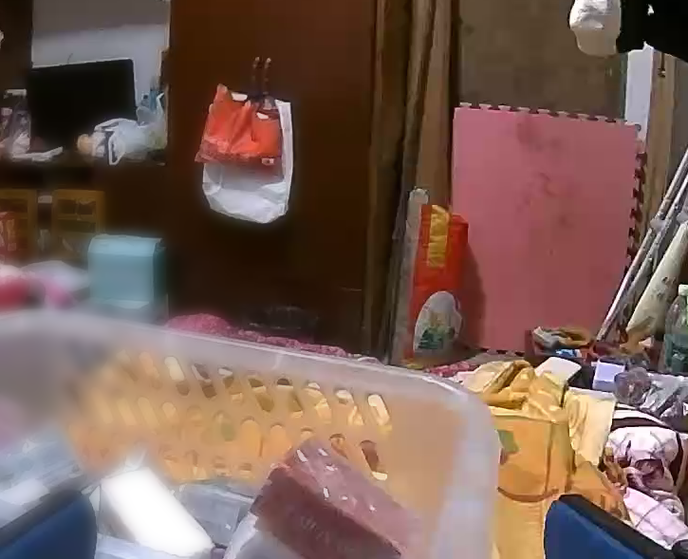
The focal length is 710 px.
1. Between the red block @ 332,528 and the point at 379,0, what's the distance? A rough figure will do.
227 cm
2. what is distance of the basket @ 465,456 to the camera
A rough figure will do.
28 cm
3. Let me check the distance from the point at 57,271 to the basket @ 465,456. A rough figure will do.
249 cm
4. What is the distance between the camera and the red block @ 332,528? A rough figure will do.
24 cm
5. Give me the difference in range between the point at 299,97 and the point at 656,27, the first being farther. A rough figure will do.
136 cm
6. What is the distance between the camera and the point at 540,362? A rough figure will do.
159 cm
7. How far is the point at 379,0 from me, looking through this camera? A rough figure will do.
226 cm
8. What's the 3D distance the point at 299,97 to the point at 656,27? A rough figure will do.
152 cm
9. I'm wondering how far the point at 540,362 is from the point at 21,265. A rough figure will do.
206 cm
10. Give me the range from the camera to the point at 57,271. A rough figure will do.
251 cm
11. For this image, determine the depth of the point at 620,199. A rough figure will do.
256 cm
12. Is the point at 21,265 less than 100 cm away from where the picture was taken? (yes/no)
no
